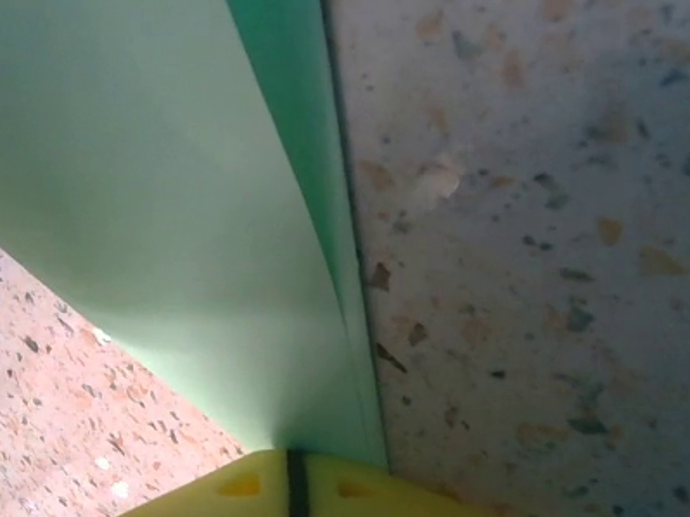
**Question:** I'd like the distance from the camera to the desk located at 569,161.
**Answer:** 5.6 centimetres

**Question:** How far into the scene is the surface at 495,40, counting from the camera?
**Answer:** 5.4 centimetres

**Question:** Tell me how far into the scene the surface at 275,218 sits, measured from the camera.
**Answer:** 7.3 centimetres

**Question:** Tell which is farther away: the surface at 64,376 or the surface at 327,199.
**Answer:** the surface at 64,376

**Question:** Distance from camera: which is greater, the surface at 97,265 or the surface at 364,256?
**Answer:** the surface at 97,265

**Question:** Please tell me the depth of the surface at 512,474 as seen from the camera.
**Answer:** 7.5 centimetres

